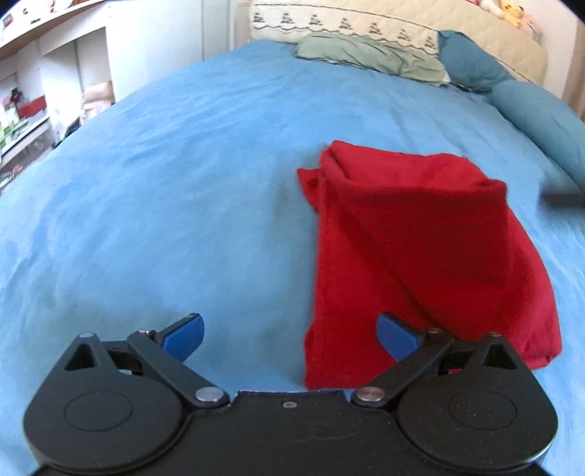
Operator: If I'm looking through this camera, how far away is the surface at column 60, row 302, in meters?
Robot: About 0.143 m.
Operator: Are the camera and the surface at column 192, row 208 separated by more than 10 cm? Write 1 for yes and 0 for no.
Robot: 1
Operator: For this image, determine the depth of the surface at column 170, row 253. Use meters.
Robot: About 0.183 m.
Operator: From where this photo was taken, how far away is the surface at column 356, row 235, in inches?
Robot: About 7.4 in.
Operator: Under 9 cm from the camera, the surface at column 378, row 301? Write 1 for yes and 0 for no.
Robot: 0
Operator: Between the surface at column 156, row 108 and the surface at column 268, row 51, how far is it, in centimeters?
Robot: About 75.4 cm.
